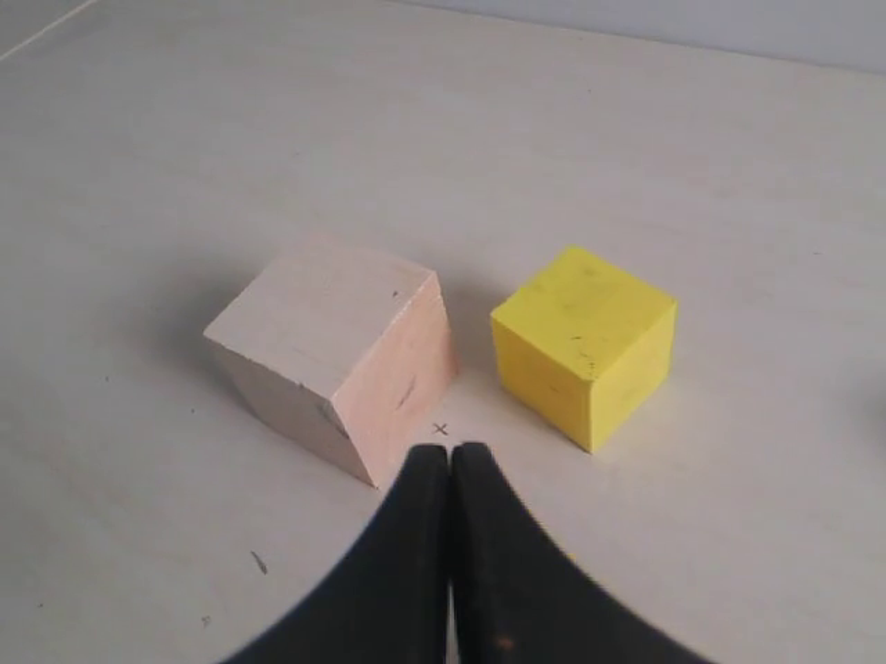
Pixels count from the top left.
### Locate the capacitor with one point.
Not in frame

### left or right of the gripper, the yellow cube seen at x=584, y=339?
right

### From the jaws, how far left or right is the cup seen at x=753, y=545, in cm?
Not visible

### Point to the large pale cube.
x=334, y=353

